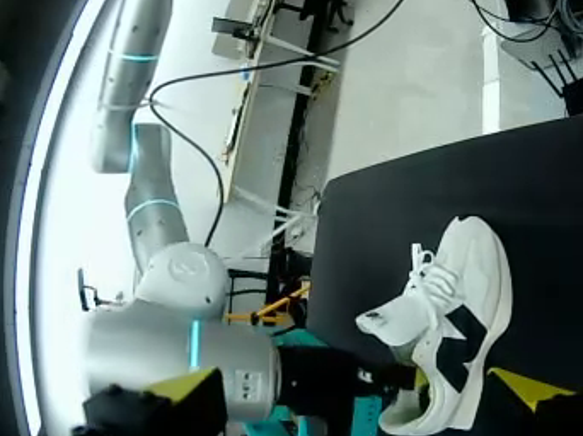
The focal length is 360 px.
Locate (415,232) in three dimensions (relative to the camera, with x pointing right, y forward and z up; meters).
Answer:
(0.202, 0.565, -0.022)

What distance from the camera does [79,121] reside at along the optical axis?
2882 millimetres

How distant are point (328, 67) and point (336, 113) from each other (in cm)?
55.5

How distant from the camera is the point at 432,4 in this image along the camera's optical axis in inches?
72.79

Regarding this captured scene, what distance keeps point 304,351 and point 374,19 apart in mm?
2902

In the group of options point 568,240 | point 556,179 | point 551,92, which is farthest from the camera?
point 551,92

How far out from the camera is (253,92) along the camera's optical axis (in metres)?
2.79

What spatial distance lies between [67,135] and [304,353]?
11.242 feet

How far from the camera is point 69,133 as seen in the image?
9.347 ft

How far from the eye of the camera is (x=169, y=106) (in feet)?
10.51

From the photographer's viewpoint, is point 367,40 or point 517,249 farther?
point 367,40

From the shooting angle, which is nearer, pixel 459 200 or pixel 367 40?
pixel 459 200

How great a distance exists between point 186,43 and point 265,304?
9.114ft

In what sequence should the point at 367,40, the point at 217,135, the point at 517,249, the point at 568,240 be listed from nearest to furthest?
the point at 568,240 → the point at 517,249 → the point at 367,40 → the point at 217,135

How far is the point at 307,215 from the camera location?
9.979 feet

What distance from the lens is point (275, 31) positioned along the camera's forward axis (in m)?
3.64

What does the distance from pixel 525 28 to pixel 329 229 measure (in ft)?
2.85

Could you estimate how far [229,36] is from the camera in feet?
11.20

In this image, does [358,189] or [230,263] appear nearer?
[358,189]

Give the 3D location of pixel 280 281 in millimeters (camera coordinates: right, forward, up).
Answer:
(-107, 3281, -585)

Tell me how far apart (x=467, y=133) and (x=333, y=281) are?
1106mm

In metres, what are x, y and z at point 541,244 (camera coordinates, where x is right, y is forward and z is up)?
(0.280, 0.335, -0.025)

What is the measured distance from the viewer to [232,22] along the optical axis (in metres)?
2.88
